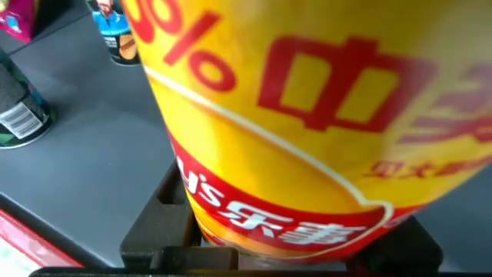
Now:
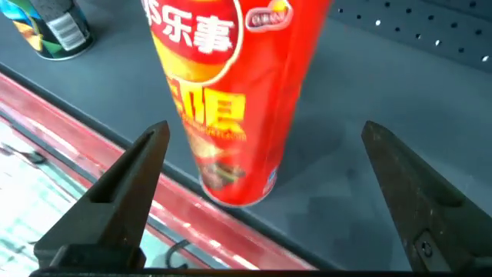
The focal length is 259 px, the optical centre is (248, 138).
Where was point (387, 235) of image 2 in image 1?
out of view
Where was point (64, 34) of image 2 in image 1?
[17, 123]
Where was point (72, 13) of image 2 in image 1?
[26, 101]
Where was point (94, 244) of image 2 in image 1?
on the gripper
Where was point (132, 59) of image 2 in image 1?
[95, 143]
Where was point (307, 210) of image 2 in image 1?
out of view
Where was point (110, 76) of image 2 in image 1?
[68, 165]
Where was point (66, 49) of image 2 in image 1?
[19, 137]
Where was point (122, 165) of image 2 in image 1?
on the gripper
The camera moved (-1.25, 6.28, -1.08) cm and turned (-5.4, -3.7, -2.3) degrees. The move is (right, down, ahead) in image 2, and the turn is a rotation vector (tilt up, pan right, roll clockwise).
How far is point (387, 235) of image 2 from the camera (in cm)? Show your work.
Match in image 1: out of view, so can't triangulate
Depth by eye ~ 20.1 cm
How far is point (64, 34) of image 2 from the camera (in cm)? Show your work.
Match in image 1: (17, 123)
Lens distortion: small
Without the rotation = (17, 123) rotated by (5.4, 3.7, 2.3) degrees = (44, 91)
Shift in y = 91 - 34 = 57 px
Pixels from centre = 91 - 138 = -47 px
Depth = (focal length * move down - pixels from centre * move ahead) / shift = (259 * 6.28 - (-47) * (-1.08)) / 57 = (1626.52 - 50.76) / 57 = 1575.76 / 57 = 27.6 cm
